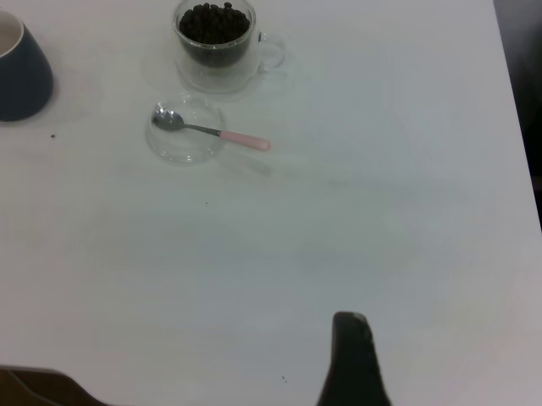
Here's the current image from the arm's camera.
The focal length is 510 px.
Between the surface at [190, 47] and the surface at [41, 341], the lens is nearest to the surface at [41, 341].
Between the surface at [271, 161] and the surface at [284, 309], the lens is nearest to the surface at [284, 309].
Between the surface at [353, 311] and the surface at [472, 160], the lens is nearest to the surface at [353, 311].
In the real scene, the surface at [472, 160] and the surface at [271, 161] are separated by 8.5 inches, point to point.
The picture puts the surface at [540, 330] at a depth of 18.3 inches.
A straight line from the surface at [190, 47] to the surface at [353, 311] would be 12.3 inches long.
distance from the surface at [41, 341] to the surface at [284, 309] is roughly 8.4 inches
